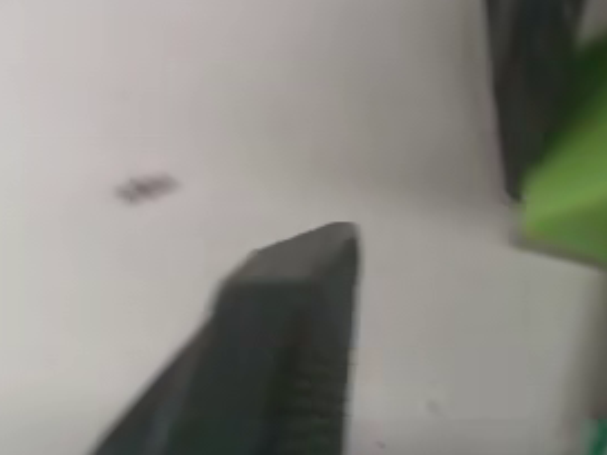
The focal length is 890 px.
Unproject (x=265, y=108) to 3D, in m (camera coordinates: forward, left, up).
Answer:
(0.129, 0.005, 0.017)

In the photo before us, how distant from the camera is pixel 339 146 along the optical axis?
0.126 m

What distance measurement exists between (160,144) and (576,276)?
0.061m

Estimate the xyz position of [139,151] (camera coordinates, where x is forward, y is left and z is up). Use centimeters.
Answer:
(12.9, 2.2, 1.1)

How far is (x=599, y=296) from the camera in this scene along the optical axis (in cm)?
11.4

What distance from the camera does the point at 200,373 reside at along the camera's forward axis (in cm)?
6.9

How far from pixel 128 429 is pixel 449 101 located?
7.5 centimetres

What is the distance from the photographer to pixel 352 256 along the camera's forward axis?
0.089m

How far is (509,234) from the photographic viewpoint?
119mm

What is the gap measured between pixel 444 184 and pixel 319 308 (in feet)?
0.171

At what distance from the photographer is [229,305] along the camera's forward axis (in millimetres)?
74

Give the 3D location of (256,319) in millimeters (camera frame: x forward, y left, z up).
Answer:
(72, 4, -7)

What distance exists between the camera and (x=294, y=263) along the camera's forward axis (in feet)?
0.264

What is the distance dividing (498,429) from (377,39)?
0.060 m

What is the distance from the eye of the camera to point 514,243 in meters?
0.118

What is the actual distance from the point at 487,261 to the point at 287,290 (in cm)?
5.0

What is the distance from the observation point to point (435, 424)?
0.108m

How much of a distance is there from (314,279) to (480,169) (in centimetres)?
5.4
